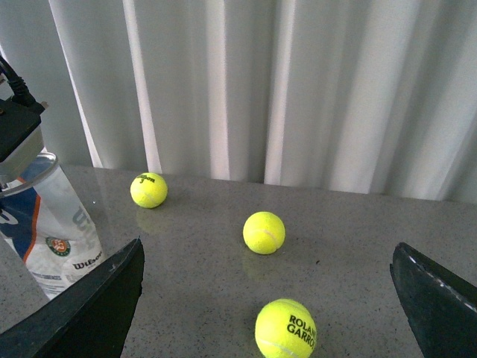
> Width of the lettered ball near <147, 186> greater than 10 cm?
no
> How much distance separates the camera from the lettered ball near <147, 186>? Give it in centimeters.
About 55 cm from the camera.
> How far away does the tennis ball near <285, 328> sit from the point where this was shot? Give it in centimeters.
30 cm from the camera.
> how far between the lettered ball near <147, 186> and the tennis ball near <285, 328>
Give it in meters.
Just about 0.36 m.
